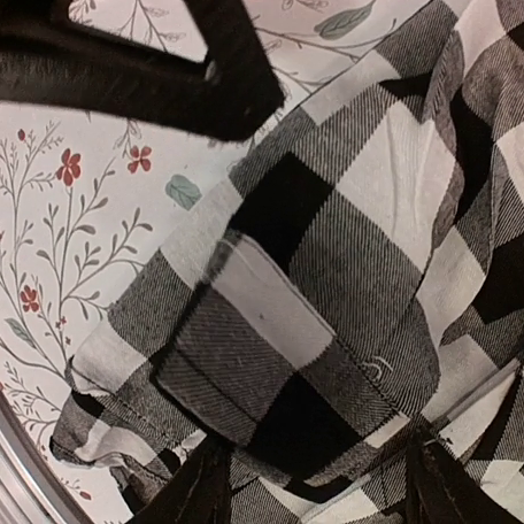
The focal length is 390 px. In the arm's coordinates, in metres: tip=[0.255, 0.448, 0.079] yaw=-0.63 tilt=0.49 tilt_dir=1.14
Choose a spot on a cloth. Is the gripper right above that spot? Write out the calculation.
Cloth: pixel (472, 133)
Spot straight below the gripper: (324, 418)
Offset right in the image: about 0.058 m
Offset up in the image: about 0.095 m
Image right, in the arm's axes = (cos(yaw), sin(yaw)) = (cos(-0.63), sin(-0.63)) = (0.808, -0.589)
Image up, in the arm's axes = (-sin(yaw), cos(yaw)) = (0.589, 0.808)
Move = offset right * image right + offset up * image up = 0.058 * (0.808, -0.589) + 0.095 * (0.589, 0.808) = (0.103, 0.043) m
Goal = tip + move = (0.255, 0.448) + (0.103, 0.043) = (0.358, 0.491) m
Length of the move = sqrt(0.103^2 + 0.043^2) = 0.112 m
Lined up (within 0.02 m)? 0.112 >= 0.02, so no
